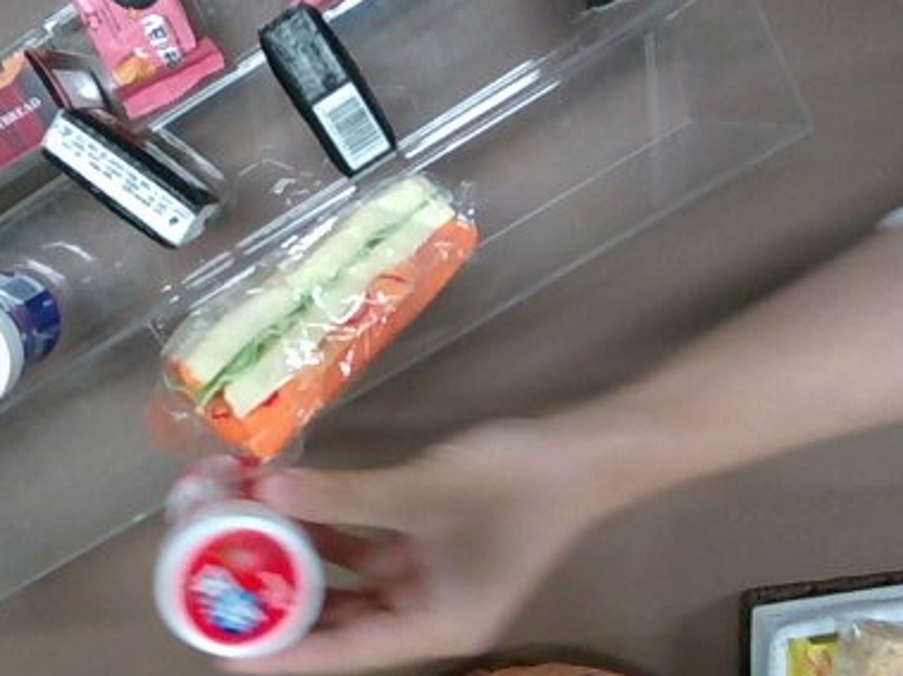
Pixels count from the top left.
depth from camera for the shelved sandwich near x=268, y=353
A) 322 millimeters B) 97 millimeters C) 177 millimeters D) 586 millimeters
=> A
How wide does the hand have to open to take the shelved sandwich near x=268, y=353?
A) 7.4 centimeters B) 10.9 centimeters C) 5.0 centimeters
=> C
